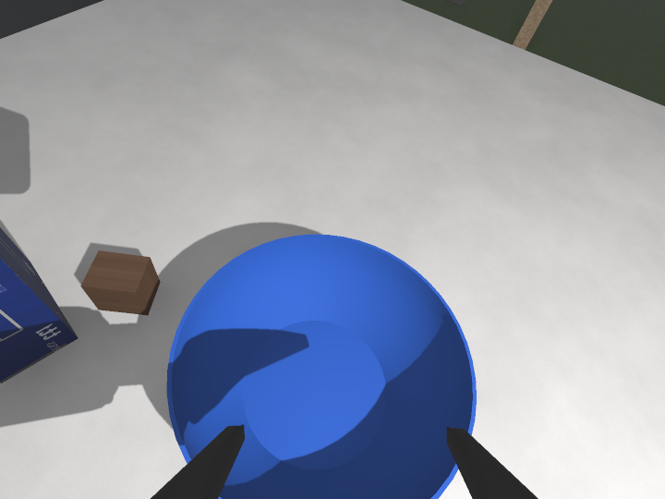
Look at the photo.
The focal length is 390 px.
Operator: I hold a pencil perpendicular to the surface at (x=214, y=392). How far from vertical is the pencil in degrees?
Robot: 53
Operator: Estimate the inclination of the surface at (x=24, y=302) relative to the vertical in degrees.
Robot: 0
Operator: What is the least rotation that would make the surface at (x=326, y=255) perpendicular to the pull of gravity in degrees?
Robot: 73
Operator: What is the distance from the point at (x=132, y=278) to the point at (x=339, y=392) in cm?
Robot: 13
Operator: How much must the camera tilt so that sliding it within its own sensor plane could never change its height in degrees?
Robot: 36
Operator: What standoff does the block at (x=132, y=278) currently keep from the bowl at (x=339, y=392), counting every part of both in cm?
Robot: 4
